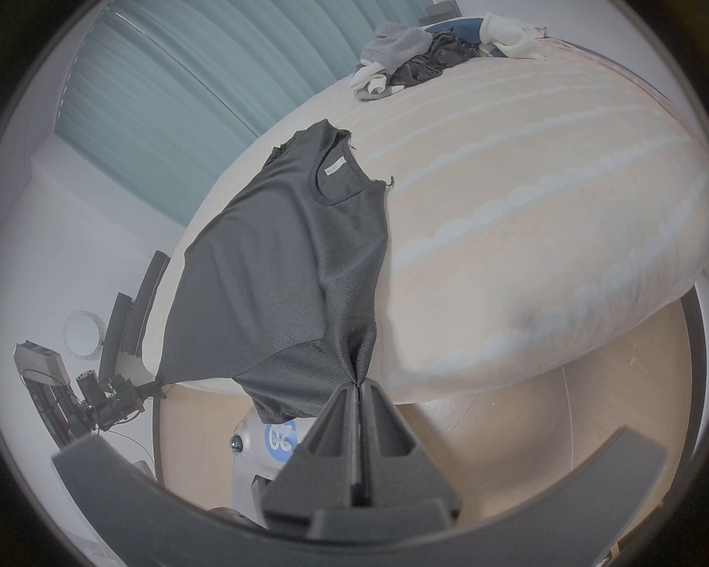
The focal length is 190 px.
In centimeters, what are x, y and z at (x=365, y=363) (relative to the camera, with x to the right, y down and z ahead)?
(0.6, 4.3, 10.0)

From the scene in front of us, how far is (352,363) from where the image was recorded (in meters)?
0.099

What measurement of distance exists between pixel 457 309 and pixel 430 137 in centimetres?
19.1

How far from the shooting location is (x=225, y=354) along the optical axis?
0.179 m

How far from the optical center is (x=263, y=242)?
0.674 feet

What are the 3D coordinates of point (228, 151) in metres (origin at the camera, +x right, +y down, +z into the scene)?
(-1.128, -1.182, 1.311)

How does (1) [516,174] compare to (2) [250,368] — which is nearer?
(1) [516,174]

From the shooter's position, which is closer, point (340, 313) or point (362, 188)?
point (340, 313)

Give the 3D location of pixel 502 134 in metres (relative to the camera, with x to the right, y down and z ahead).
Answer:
(0.142, -0.144, 0.125)

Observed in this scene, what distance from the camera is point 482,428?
0.321 meters

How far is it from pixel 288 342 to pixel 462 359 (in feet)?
0.398

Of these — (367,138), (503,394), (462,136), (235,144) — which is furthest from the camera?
(235,144)

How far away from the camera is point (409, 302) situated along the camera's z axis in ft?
0.378

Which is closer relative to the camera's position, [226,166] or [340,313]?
[340,313]

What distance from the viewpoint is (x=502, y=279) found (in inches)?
3.58

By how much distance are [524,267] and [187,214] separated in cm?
289.6

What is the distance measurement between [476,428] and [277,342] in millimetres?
482

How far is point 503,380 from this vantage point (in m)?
0.094

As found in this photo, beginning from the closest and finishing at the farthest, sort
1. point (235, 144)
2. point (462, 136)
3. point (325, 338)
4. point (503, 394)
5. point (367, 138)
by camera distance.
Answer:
point (325, 338) → point (462, 136) → point (367, 138) → point (503, 394) → point (235, 144)

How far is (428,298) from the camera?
0.110 m

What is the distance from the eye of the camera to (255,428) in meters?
0.331

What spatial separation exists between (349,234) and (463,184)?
99mm

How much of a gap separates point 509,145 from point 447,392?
0.681ft
